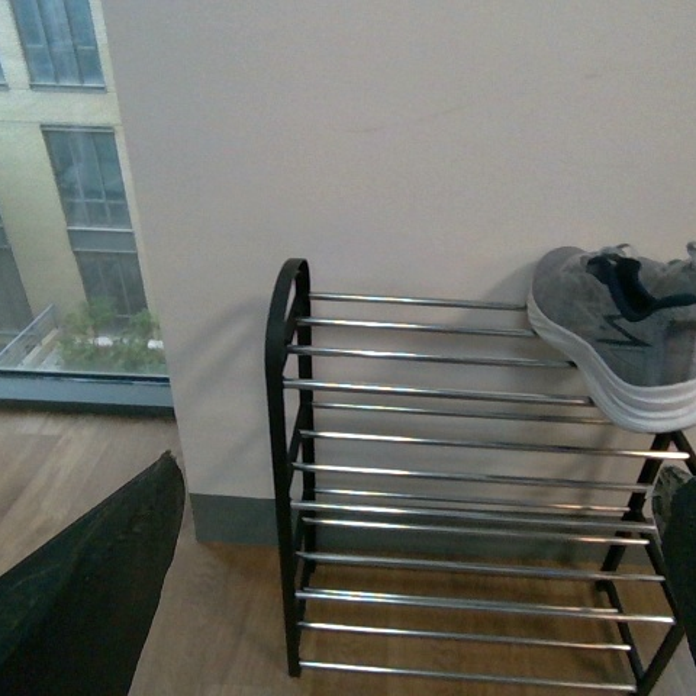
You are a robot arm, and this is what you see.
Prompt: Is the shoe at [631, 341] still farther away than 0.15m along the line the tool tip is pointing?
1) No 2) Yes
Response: 2

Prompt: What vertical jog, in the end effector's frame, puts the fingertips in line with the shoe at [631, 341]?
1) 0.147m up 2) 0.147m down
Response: 2

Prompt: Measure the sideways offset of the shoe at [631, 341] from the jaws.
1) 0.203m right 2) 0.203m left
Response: 1

